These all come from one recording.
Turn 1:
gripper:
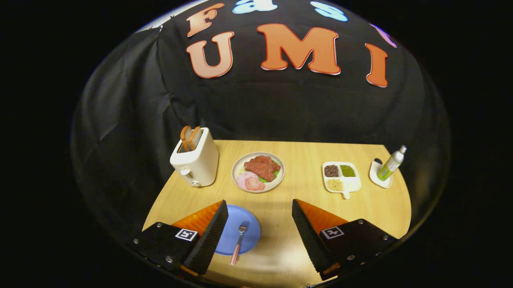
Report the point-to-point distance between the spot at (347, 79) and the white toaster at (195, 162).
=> 72.9 cm
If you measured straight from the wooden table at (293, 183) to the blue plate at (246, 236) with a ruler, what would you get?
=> 25.6 cm
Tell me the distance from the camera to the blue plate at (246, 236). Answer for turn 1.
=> 28.7 cm
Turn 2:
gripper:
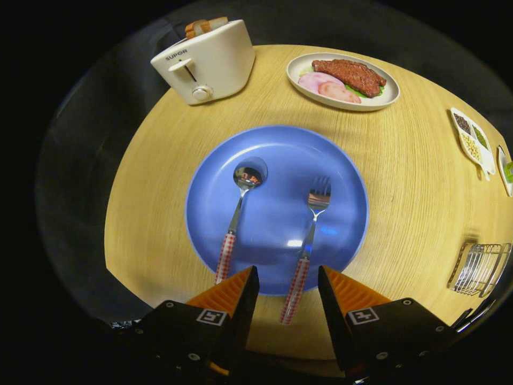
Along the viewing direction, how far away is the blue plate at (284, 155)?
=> 21.0 cm
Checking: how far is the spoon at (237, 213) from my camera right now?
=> 20.0 cm
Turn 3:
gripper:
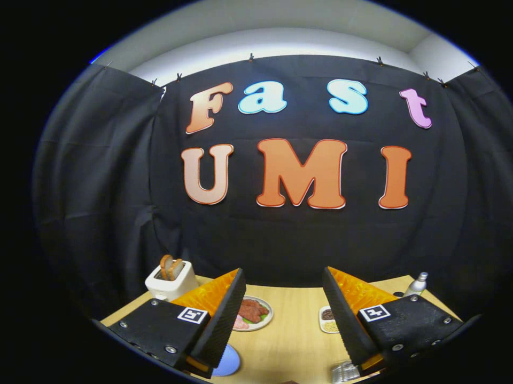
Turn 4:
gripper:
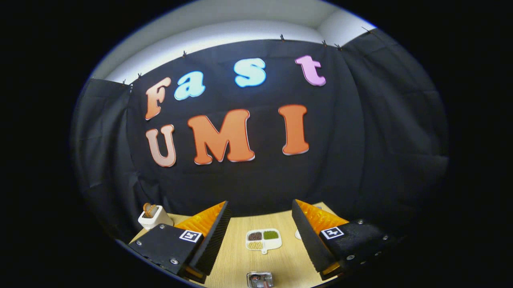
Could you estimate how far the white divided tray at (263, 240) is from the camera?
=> 43.5 cm
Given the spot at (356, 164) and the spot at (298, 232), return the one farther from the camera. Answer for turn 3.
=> the spot at (298, 232)
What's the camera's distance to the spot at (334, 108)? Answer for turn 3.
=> 61.2 cm
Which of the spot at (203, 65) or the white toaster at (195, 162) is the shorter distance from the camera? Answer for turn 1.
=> the white toaster at (195, 162)
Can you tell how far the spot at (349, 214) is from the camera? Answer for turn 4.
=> 75.1 cm
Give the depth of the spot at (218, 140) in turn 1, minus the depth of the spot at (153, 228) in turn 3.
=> -15.0 cm
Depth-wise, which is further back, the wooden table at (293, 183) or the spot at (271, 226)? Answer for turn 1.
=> the wooden table at (293, 183)
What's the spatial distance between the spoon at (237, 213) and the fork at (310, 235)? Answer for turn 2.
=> 8.6 cm
